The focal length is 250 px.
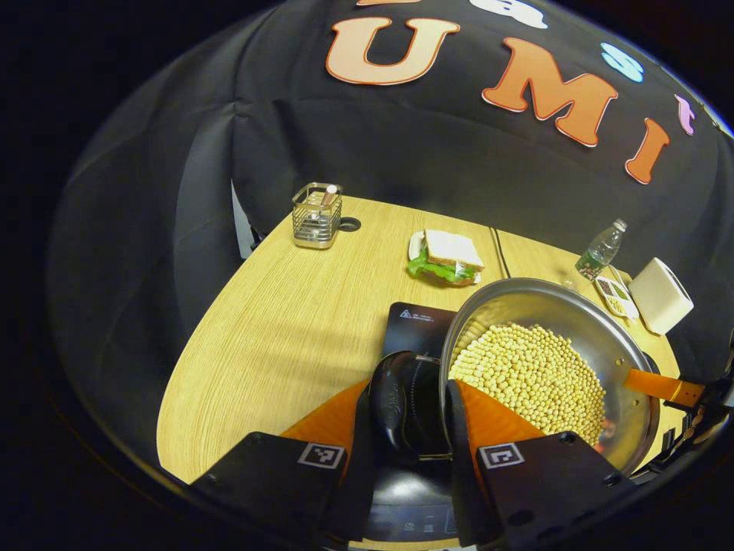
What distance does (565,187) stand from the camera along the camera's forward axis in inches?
18.88

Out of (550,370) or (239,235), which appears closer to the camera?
(550,370)

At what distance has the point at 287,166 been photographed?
67.3 centimetres

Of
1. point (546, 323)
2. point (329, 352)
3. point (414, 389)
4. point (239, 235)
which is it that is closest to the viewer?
point (414, 389)

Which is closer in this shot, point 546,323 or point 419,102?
point 546,323

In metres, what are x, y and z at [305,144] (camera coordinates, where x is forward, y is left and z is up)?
(0.610, 0.199, 0.431)

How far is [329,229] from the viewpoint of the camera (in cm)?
41.2

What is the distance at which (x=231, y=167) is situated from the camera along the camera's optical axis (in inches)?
23.75

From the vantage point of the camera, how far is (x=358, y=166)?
24.59 inches

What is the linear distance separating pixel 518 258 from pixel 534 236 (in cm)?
21.8

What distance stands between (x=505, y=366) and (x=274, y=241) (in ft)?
1.414

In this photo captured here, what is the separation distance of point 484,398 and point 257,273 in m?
0.367

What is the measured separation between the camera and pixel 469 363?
0.185 meters

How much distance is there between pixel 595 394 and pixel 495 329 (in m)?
0.162

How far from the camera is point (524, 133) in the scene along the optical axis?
1.387ft

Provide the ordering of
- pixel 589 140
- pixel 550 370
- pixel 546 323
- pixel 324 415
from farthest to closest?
pixel 589 140 → pixel 546 323 → pixel 550 370 → pixel 324 415

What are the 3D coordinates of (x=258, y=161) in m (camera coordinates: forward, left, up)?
(0.635, 0.354, 0.392)

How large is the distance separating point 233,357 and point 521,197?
0.759 m

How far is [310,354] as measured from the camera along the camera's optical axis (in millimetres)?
277

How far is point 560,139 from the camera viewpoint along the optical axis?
389 millimetres

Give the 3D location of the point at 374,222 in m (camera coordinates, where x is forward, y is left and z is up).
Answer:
(0.540, -0.014, 0.136)

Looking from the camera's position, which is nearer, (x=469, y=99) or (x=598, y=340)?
(x=598, y=340)

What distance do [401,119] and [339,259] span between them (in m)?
0.436
